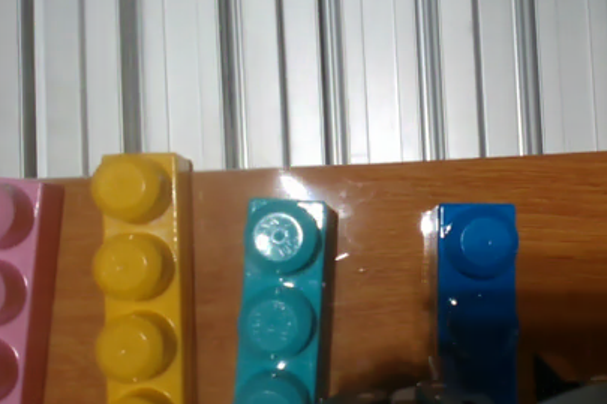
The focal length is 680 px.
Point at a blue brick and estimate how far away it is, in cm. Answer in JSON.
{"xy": [478, 292], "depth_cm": 26.1}
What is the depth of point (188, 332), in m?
0.289
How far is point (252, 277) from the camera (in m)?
0.262
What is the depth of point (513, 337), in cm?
25.2
